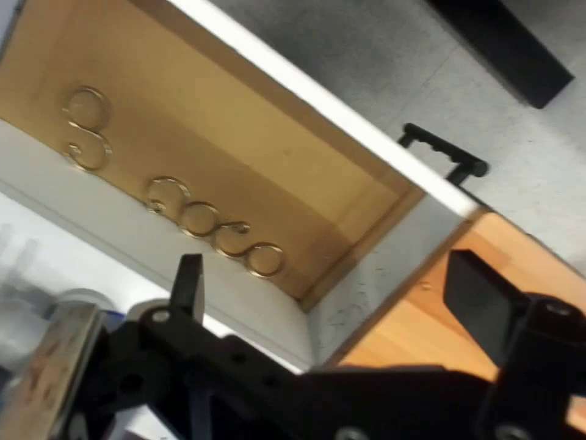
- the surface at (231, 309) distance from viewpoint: 299 millimetres
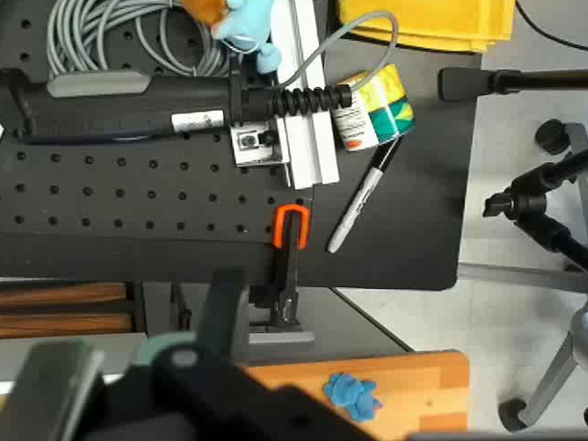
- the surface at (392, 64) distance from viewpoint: 594 millimetres
